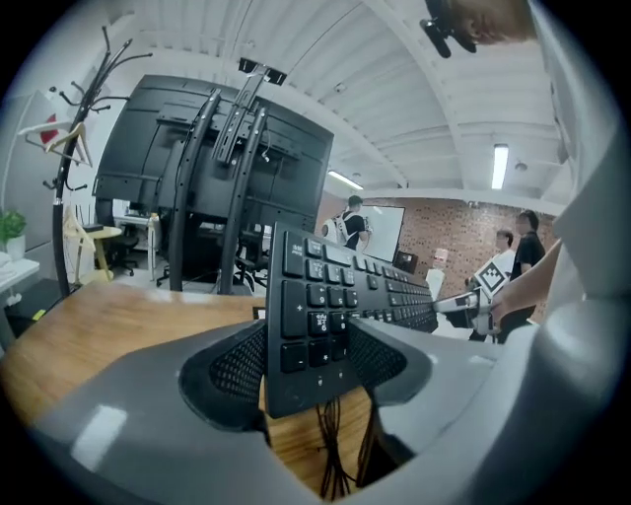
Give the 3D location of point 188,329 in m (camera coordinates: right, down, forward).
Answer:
(-0.279, 0.180, 0.259)

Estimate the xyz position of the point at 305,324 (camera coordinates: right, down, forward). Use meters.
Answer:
(-0.004, 0.049, 0.093)

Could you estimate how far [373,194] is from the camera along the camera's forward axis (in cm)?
396.0

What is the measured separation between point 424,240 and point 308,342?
12.236 feet

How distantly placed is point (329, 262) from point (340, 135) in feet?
10.09

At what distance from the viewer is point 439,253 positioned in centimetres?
239.4

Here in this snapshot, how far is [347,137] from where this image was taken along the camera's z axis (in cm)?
225.5

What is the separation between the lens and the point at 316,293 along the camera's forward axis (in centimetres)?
10.1

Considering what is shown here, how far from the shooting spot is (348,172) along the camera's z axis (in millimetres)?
3676

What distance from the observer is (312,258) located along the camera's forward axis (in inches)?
4.32

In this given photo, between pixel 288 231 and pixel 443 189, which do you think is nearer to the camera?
pixel 288 231

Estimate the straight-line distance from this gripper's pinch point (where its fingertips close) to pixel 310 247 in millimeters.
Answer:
57

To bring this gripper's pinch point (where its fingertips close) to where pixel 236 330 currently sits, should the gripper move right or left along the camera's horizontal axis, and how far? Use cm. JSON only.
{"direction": "left", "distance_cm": 4.8}

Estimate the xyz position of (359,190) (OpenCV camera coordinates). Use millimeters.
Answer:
(1518, -1916, 4350)

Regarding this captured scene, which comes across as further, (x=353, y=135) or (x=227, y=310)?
(x=353, y=135)

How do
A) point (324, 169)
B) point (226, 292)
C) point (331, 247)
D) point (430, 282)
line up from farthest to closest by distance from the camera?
point (430, 282), point (324, 169), point (226, 292), point (331, 247)

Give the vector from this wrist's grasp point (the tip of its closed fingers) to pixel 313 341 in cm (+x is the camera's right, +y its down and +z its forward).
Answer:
(-0.7, 0.7, -1.9)

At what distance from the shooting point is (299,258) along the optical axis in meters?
0.10

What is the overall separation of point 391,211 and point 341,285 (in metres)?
2.51

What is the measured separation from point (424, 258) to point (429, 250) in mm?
222

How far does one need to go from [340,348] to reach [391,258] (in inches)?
91.49

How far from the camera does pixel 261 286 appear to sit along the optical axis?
2134mm

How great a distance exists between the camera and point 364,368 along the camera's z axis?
2.92 inches

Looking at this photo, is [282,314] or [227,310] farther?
[227,310]

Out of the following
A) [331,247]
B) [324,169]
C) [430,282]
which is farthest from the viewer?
[430,282]

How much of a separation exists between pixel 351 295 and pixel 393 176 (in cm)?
387.7

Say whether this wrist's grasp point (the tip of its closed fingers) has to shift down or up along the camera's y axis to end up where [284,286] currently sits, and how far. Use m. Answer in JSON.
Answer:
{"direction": "up", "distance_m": 0.030}
